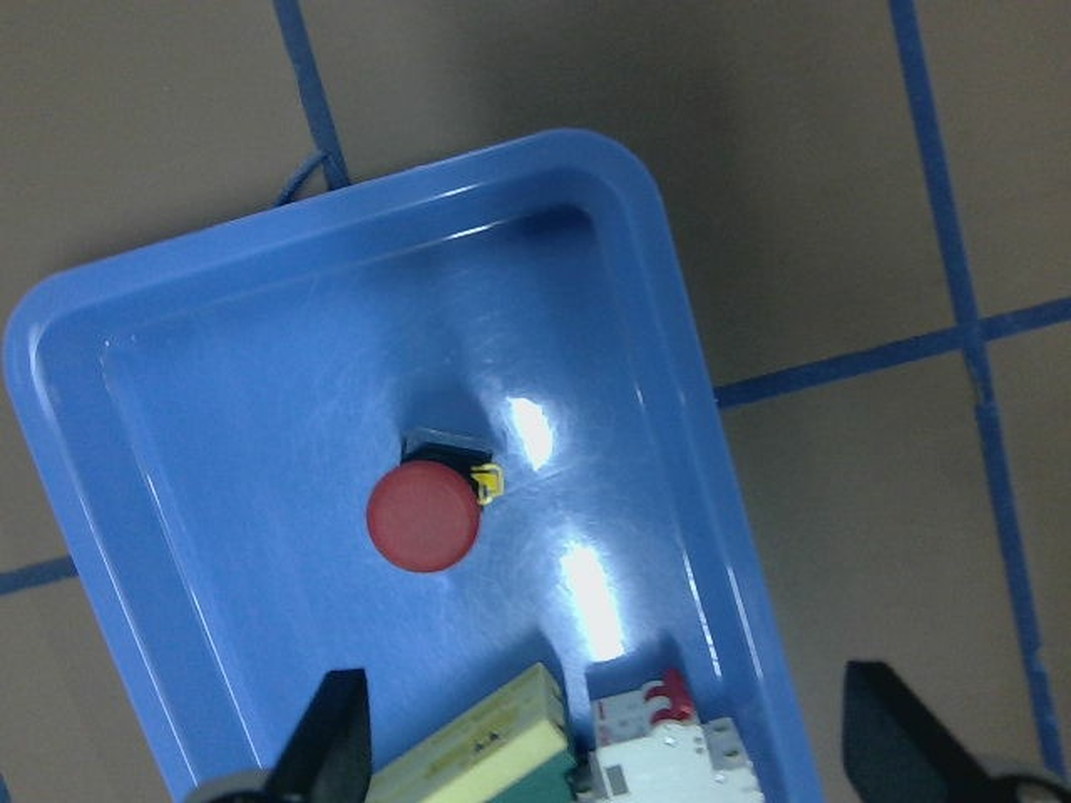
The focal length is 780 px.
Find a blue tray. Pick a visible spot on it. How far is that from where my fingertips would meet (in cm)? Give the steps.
Where the fingertips would meet: at (600, 682), depth ≈ 16.0 cm
Blue tray: at (253, 385), depth ≈ 32.1 cm
Forward = object depth - fingertip depth = 32.1 - 16.0 = 16.1 cm
Right of the fingertips ≈ -13.1 cm
Down from the fingertips ≈ -6.5 cm
Straight-line distance = sqrt(forward^2 + right^2 + down^2) = sqrt(16.1^2 + (-13.1)^2 + (-6.5)^2) = 21.8 cm
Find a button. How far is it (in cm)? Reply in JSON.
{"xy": [432, 507], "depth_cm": 25.3}
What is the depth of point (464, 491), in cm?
25.4
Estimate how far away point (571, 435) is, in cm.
32.3
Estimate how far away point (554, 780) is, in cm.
30.5
